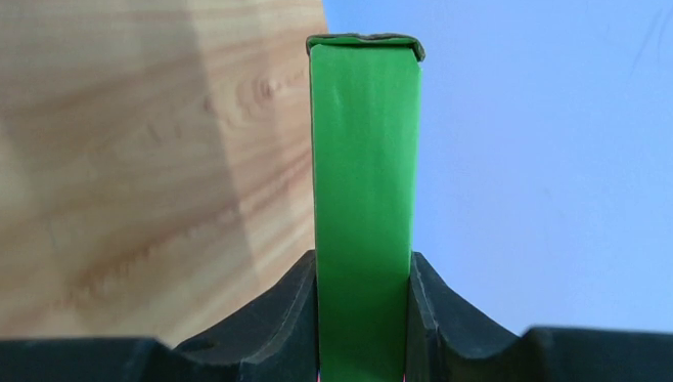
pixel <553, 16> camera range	30.0 cm.
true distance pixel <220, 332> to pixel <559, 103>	31.6 cm.
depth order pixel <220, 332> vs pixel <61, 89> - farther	Pixel <61, 89>.
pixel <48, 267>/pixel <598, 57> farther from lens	Pixel <598, 57>.
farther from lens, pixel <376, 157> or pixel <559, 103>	Pixel <559, 103>.
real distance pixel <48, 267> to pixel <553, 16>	32.5 cm.
